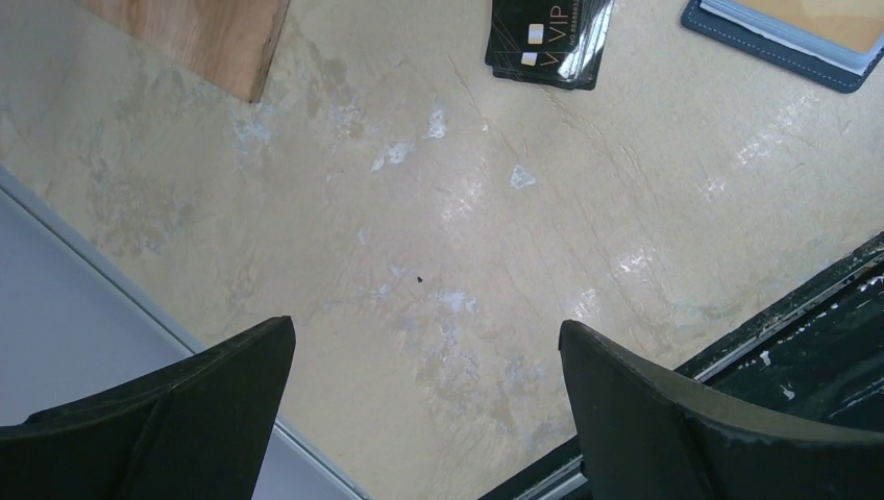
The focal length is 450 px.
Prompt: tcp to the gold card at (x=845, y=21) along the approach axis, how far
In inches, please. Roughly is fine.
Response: 6 inches

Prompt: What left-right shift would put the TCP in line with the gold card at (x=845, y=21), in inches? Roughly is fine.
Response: Right: 8 inches

